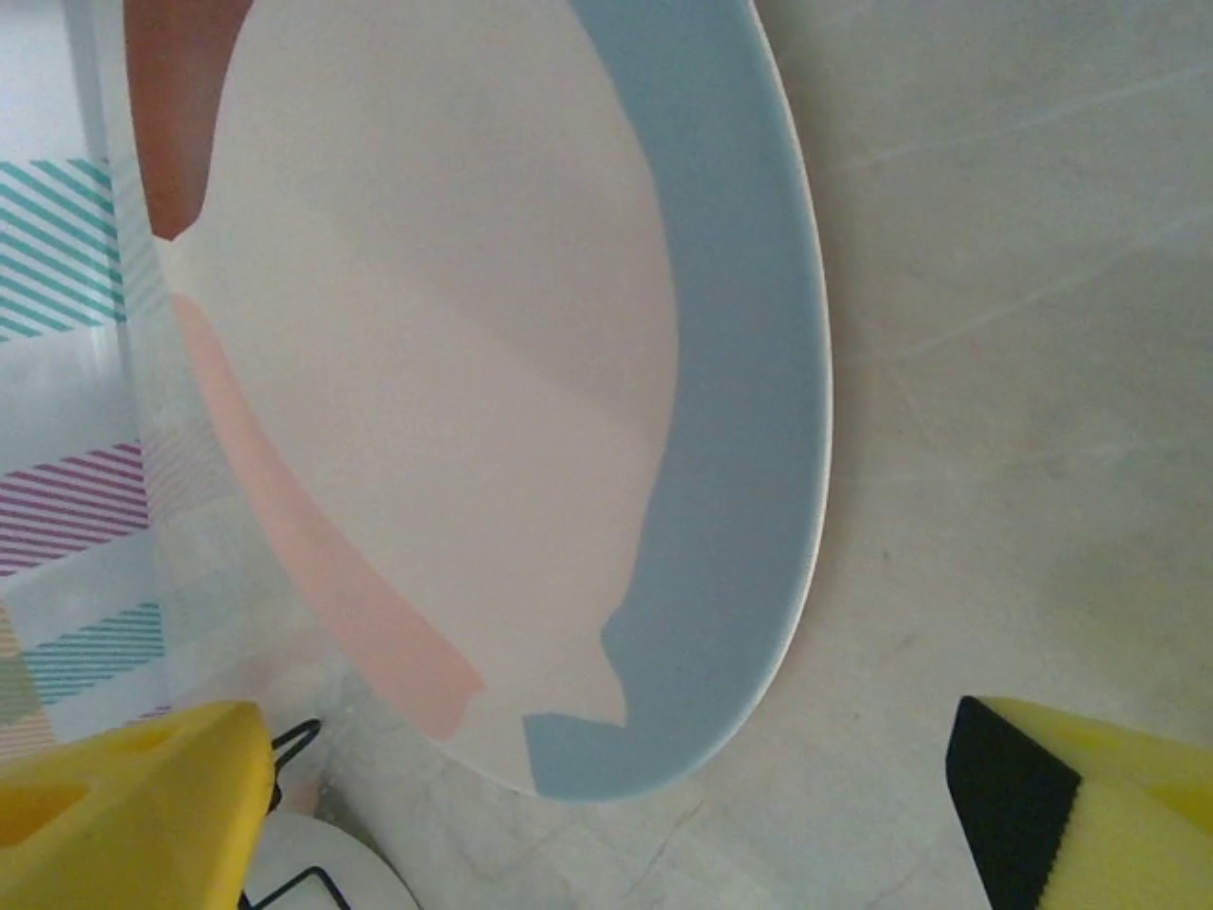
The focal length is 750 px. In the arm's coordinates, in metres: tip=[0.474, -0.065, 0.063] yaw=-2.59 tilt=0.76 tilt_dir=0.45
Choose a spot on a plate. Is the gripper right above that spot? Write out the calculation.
Plate: at (489, 260)
Spot straight below the gripper: (787, 597)
Offset right in the image ≈ -0.069 m
Offset up in the image ≈ 0.048 m
Image right, in the arm's axes = (cos(yaw), sin(yaw)) = (cos(-2.59), sin(-2.59)) = (-0.852, -0.524)
Image up, in the arm's axes = (-sin(yaw), cos(yaw)) = (0.524, -0.852)
Move = offset right · image right + offset up · image up = -0.069 · (-0.852, -0.524) + 0.048 · (0.524, -0.852) = (0.084, -0.005) m
New position = tip + move = (0.474, -0.065) + (0.084, -0.005) = (0.558, -0.070) m
Distance to move = √(0.084² + (-0.005)²) = 0.084 m
Lined up (within 0.02 m)? 0.084 ≥ 0.02, so no
